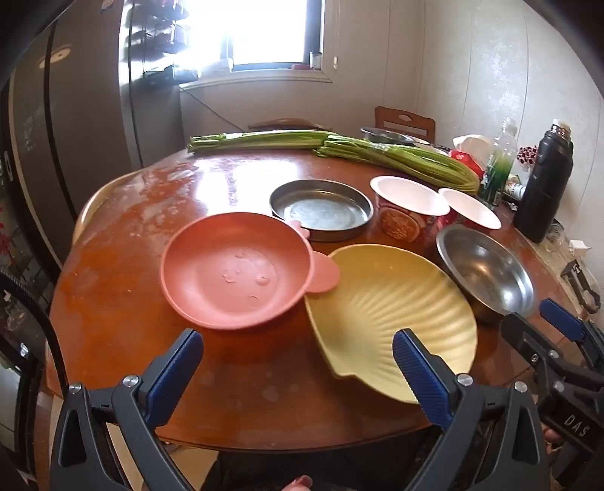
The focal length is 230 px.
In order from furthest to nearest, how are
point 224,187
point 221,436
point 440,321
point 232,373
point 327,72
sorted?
point 327,72, point 224,187, point 440,321, point 232,373, point 221,436

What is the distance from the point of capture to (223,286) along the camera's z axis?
0.654 feet

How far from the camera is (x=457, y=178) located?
40.1 cm

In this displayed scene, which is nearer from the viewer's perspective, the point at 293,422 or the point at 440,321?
the point at 293,422

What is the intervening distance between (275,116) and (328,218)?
1.234 m

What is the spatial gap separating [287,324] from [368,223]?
164 millimetres

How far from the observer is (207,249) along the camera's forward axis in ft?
0.756

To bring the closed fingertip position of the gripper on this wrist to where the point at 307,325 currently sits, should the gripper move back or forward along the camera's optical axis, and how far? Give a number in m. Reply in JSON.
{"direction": "forward", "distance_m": 0.051}

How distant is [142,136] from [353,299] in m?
1.032

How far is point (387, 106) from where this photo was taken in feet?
3.892

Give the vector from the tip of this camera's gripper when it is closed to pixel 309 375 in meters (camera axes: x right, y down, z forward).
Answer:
(0.007, 0.044, 0.020)

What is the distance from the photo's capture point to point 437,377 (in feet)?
0.220

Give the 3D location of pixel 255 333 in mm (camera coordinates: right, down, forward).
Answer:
(-35, 54, 174)

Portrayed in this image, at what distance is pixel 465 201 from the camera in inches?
11.61

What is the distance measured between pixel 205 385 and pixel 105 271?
0.199m

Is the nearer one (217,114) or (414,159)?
(414,159)

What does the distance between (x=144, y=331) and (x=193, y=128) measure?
1422mm

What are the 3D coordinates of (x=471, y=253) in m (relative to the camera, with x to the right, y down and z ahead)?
(0.215, -0.013, 0.233)

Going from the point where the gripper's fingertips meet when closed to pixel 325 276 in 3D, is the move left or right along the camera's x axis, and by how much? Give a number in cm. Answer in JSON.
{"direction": "right", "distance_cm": 2.0}

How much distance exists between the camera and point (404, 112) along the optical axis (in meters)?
1.054

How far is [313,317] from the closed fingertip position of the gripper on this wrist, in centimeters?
2.5

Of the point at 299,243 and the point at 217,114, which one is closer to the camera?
the point at 299,243

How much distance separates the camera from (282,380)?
0.146 m

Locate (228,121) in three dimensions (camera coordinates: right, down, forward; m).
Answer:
(-0.430, -0.867, 1.165)

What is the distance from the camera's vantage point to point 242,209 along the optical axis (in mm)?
313

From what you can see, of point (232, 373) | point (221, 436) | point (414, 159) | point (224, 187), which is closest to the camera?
point (221, 436)

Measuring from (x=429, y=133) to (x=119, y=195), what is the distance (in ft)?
5.001
